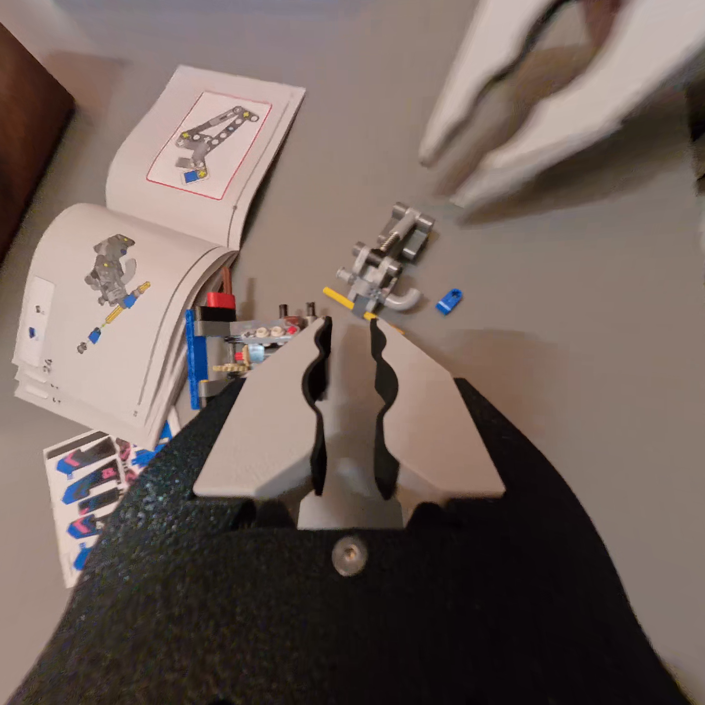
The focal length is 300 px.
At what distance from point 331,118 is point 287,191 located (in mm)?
64

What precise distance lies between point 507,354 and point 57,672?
189 mm

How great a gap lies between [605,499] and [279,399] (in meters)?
0.177

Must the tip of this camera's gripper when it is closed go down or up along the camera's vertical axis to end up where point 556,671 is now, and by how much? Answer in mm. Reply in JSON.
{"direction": "down", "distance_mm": 56}

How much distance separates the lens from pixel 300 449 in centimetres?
7.3

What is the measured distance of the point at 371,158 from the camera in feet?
0.663

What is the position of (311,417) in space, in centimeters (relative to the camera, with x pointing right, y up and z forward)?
(-1.1, -1.8, 8.2)

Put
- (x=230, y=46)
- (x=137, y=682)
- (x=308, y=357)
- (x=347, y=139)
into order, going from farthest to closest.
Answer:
1. (x=230, y=46)
2. (x=347, y=139)
3. (x=308, y=357)
4. (x=137, y=682)

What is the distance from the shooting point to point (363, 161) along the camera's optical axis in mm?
202

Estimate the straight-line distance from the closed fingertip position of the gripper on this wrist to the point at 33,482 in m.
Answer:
0.214

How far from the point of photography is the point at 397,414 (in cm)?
8.3

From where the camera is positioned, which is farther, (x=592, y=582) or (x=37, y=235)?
(x=37, y=235)

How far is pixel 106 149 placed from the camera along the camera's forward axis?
0.220 metres

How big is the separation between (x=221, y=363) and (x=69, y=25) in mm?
325

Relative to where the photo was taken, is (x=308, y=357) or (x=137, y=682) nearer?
(x=137, y=682)

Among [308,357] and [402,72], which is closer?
[308,357]

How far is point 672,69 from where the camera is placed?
10.4 centimetres

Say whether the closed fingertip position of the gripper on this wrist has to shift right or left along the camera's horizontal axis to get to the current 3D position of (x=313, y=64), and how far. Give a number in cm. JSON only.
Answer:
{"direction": "left", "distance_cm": 2.9}

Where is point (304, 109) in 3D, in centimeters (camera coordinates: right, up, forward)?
(-3.5, 17.6, 21.4)

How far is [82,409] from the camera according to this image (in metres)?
0.182

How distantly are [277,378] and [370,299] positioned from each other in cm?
8.8

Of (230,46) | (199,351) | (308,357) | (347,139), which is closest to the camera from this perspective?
(308,357)

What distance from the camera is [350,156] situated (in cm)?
20.4

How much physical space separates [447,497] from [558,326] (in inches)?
6.07

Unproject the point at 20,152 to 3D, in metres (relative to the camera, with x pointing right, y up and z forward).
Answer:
(-0.226, 0.136, 0.201)

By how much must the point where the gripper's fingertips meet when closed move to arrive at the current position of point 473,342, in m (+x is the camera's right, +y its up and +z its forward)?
(0.071, -0.008, 0.021)

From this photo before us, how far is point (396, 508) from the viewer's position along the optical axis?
0.526 feet
